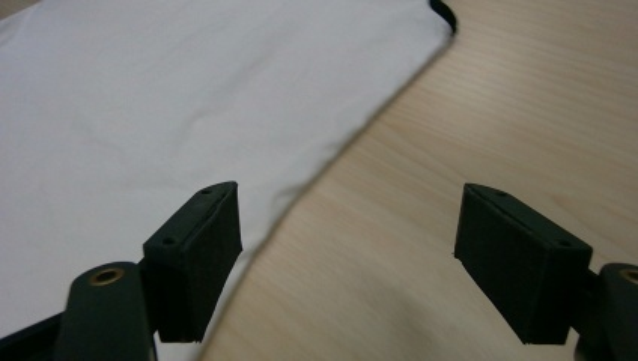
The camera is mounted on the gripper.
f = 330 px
Depth of the spot at (494, 23) from the viewer?
Options: 2.0 inches | 9.8 inches | 3.4 inches | 5.8 inches
Answer: 9.8 inches
Which is at a greater distance from the camera, the spot at (119, 54) or the spot at (72, 161)?
Options: the spot at (119, 54) | the spot at (72, 161)
Answer: the spot at (119, 54)
So which is further, the spot at (235, 143) or the spot at (232, 214)?
Options: the spot at (232, 214) | the spot at (235, 143)
Answer: the spot at (235, 143)
Estimate how far from the lens the spot at (26, 139) is.
Options: 12.3 inches | 5.7 inches | 8.3 inches | 3.8 inches
Answer: 8.3 inches
Estimate the distance between the camera and the spot at (282, 106).
Options: 5.3 inches | 13.2 inches | 8.3 inches
Answer: 8.3 inches
